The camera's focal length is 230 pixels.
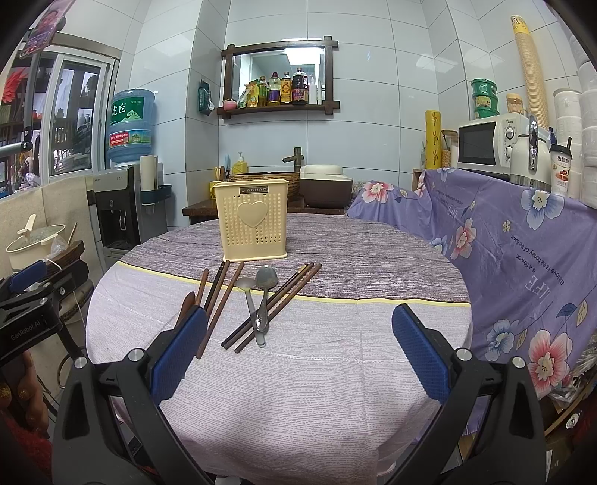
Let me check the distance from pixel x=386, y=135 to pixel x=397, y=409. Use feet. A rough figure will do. As the crow flies, pixel x=386, y=135 to pixel x=397, y=409 is 5 feet.
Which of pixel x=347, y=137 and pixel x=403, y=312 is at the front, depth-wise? Pixel x=347, y=137 and pixel x=403, y=312 differ in depth, and the closer of them is pixel x=403, y=312.
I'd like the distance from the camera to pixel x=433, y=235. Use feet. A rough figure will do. The distance between the lens and pixel x=433, y=235 is 3 feet.
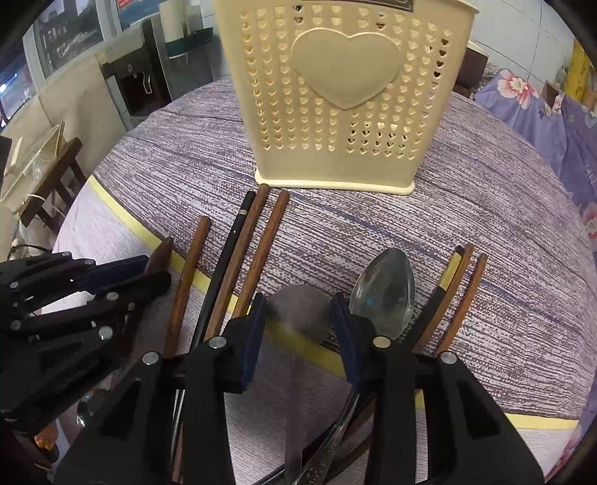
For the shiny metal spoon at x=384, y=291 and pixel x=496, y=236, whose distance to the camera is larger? Between the shiny metal spoon at x=384, y=291 and pixel x=496, y=236, the more distant from the lens is pixel x=496, y=236.
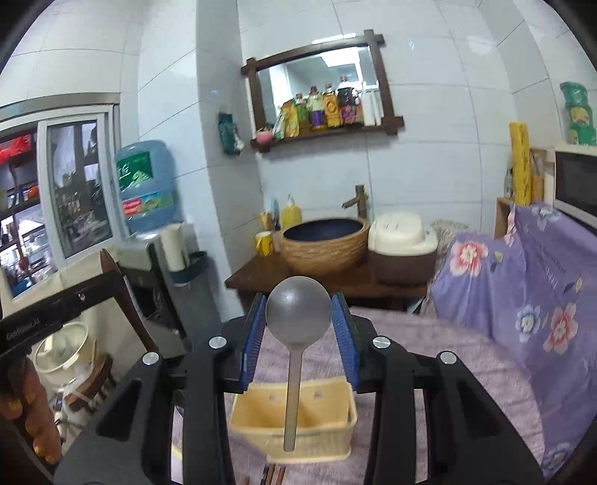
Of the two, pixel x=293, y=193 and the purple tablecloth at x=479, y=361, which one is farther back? Comparing how far pixel x=293, y=193 and the purple tablecloth at x=479, y=361 are from the camera, the farther is pixel x=293, y=193.
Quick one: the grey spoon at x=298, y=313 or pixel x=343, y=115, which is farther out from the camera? From the camera's viewpoint, the farther of pixel x=343, y=115 and the grey spoon at x=298, y=313 is pixel x=343, y=115.
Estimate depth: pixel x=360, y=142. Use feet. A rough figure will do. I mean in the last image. Pixel x=360, y=142 is at a depth of 3 feet.
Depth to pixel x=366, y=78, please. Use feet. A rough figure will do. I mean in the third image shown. Pixel x=366, y=78 lies at roughly 3 feet from the camera.
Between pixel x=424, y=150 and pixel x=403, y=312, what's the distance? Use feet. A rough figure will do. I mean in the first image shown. In the real scene, pixel x=424, y=150 and pixel x=403, y=312 are separated by 5 feet, point to point.
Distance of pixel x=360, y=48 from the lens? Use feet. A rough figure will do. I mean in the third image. Pixel x=360, y=48 lies at roughly 3 feet from the camera.
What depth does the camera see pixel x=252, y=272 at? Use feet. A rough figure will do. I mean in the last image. From the lens, pixel x=252, y=272 is about 3 feet away.
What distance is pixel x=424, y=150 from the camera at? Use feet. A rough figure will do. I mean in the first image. In camera coordinates, pixel x=424, y=150 has a depth of 4 feet.
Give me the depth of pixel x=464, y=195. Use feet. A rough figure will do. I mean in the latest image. Relative to the camera, pixel x=464, y=195 sits at a depth of 3 feet.
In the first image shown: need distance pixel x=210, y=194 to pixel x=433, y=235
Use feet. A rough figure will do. The Euclidean distance from pixel x=210, y=194 to pixel x=433, y=235 measures 4 feet.
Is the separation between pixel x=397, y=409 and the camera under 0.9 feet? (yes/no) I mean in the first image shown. Yes.
